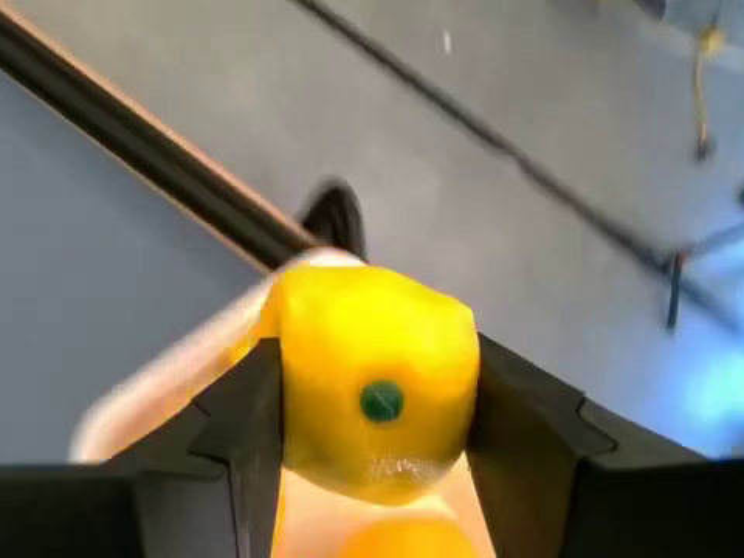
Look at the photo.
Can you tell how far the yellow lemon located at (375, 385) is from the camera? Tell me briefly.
The distance between the lens and the yellow lemon located at (375, 385) is 8.5 cm.

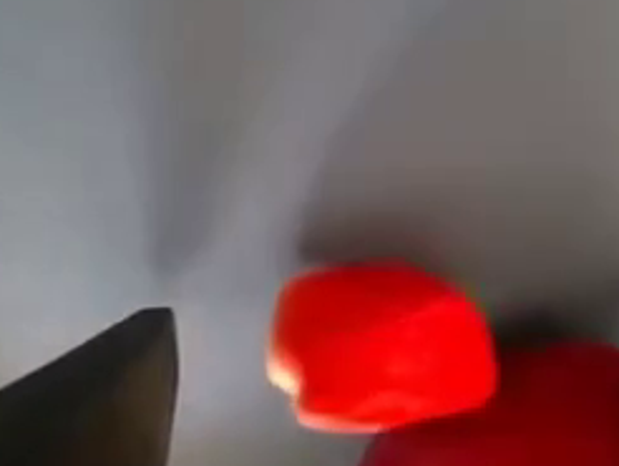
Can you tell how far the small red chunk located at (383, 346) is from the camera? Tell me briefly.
The distance between the lens and the small red chunk located at (383, 346) is 9.9 cm.

